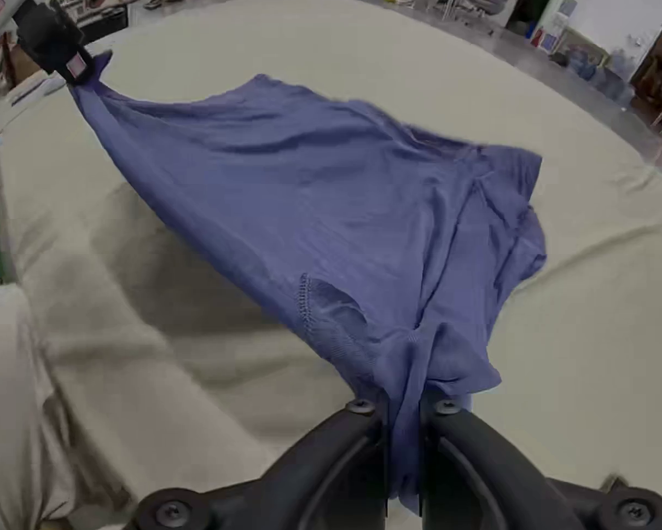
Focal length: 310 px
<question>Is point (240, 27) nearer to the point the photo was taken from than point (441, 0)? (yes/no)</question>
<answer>yes</answer>
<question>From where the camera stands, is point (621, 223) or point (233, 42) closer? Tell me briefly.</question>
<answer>Point (621, 223).</answer>
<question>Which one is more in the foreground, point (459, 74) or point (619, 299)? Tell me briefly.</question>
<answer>Going with point (619, 299).</answer>
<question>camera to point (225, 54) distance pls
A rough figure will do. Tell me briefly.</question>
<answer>Around 576 millimetres.</answer>
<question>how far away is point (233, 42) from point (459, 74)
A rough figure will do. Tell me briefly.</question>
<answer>Looks like 586 millimetres.</answer>
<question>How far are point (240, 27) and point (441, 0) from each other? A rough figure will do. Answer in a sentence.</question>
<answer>It comes to 4800 millimetres.</answer>
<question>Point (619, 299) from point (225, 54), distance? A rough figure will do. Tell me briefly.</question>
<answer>Looks like 886 millimetres.</answer>
